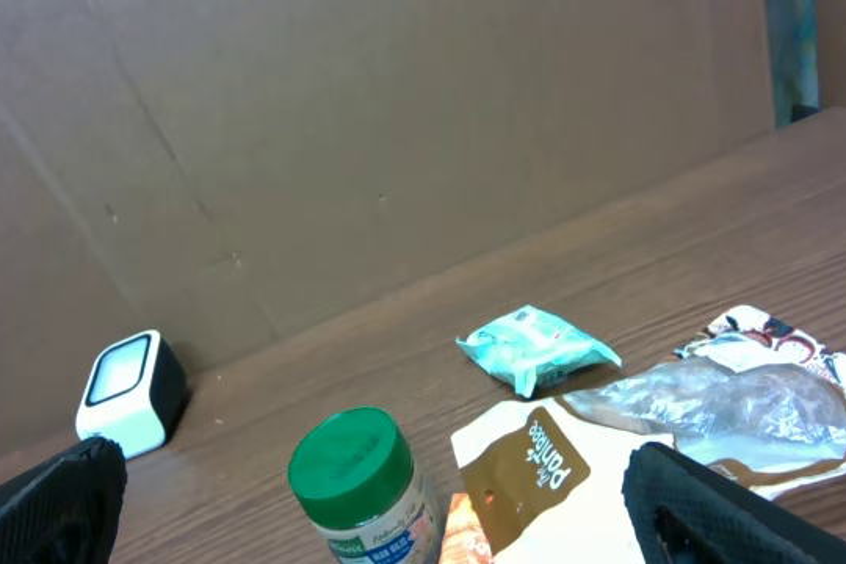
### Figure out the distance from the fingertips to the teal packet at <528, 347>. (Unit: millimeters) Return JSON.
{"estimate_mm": 314}

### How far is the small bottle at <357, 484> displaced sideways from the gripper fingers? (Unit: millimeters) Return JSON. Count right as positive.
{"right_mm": -15}

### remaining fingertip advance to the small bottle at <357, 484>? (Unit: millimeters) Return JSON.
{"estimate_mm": 115}

